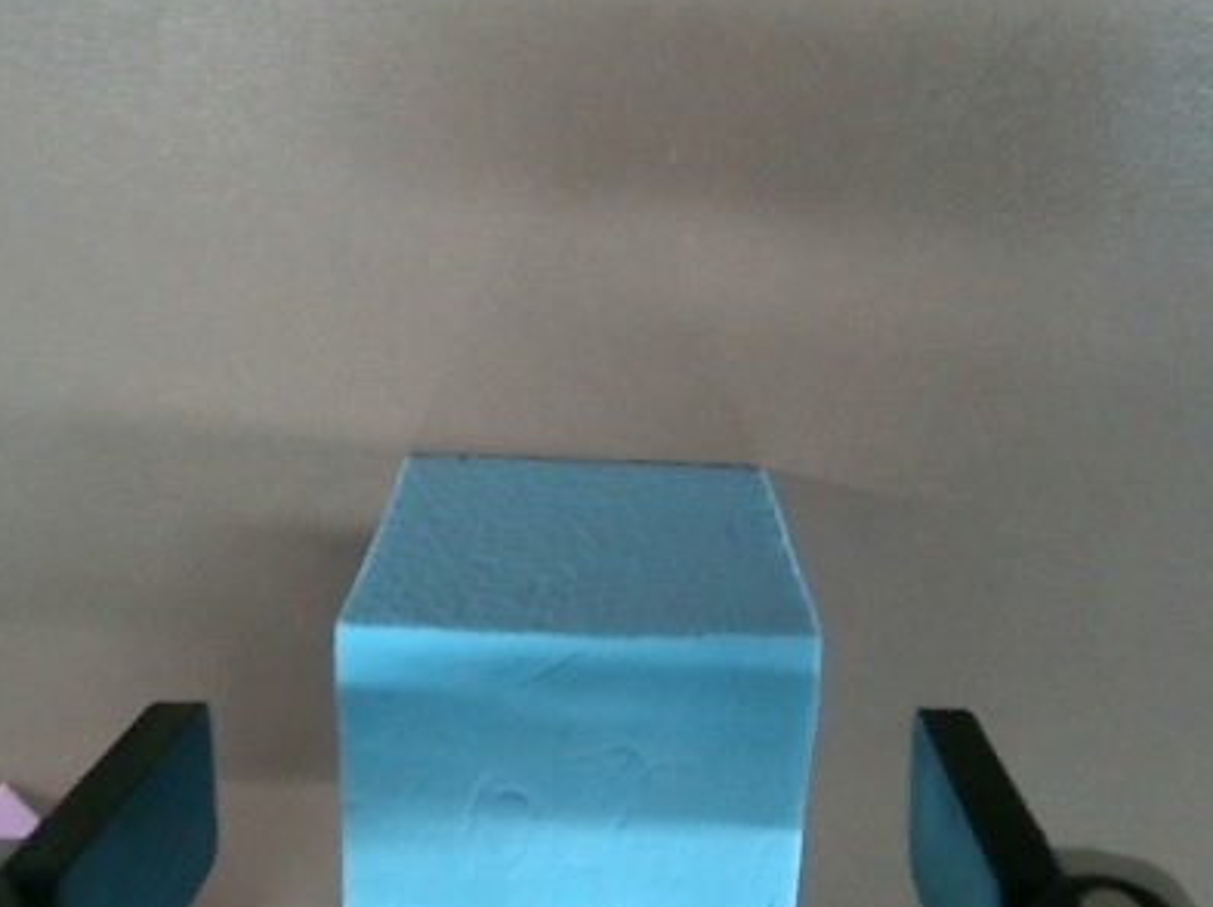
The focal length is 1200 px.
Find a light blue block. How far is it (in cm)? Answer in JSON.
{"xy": [581, 637], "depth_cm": 14.2}
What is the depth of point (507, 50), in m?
0.182
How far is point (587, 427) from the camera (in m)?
0.198
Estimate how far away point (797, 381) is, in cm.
19.8
